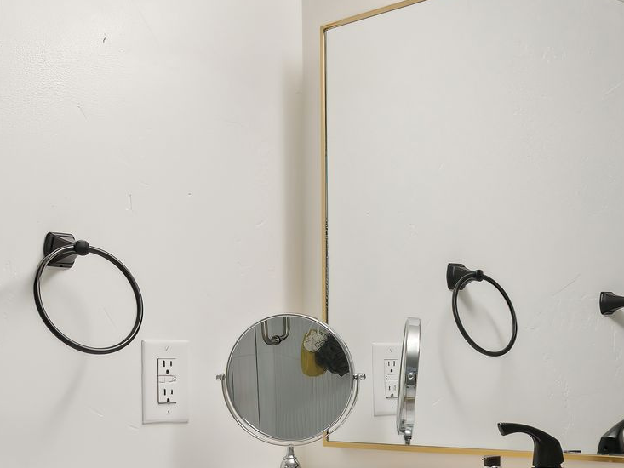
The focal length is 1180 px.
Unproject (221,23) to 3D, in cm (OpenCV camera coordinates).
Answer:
(-15, -36, 216)

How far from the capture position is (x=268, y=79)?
7.27 feet

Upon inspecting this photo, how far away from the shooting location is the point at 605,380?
5.36 ft

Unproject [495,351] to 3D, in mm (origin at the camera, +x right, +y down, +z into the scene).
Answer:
(288, 184, 1823)

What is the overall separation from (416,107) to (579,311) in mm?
494

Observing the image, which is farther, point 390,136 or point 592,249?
point 390,136

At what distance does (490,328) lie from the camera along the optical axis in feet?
6.03

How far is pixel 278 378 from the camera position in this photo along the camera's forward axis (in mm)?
1944

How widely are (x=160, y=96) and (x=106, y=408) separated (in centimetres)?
53

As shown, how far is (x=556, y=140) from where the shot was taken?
69.0 inches

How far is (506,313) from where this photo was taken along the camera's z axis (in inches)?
71.5

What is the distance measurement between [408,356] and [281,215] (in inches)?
16.1

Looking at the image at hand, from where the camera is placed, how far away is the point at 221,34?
216 centimetres

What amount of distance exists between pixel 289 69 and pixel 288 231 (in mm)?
299

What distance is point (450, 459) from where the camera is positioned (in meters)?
1.90

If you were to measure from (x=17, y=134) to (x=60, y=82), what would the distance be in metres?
0.11

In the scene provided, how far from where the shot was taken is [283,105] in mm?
2231

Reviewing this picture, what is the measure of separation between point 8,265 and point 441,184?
0.69 m

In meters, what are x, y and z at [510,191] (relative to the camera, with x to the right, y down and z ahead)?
(0.31, -0.07, 1.82)
